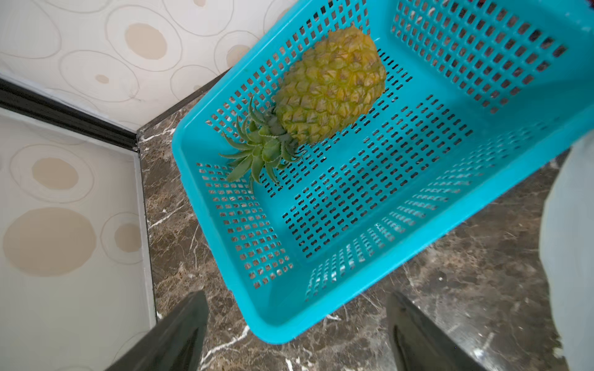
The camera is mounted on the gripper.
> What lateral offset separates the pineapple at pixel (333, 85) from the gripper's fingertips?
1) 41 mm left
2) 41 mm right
2
